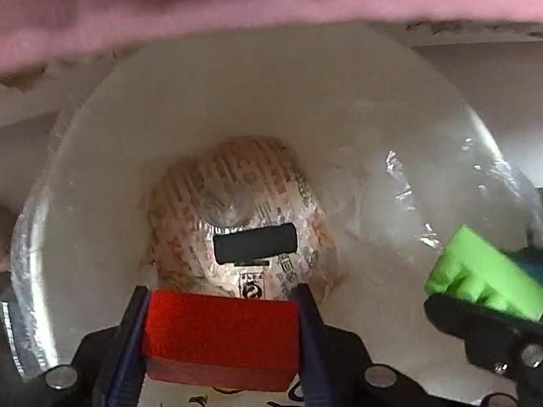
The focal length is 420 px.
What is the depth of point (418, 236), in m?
0.26
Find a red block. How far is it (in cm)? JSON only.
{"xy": [199, 340], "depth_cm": 9.8}
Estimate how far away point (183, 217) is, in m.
0.43
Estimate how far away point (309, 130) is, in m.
0.33
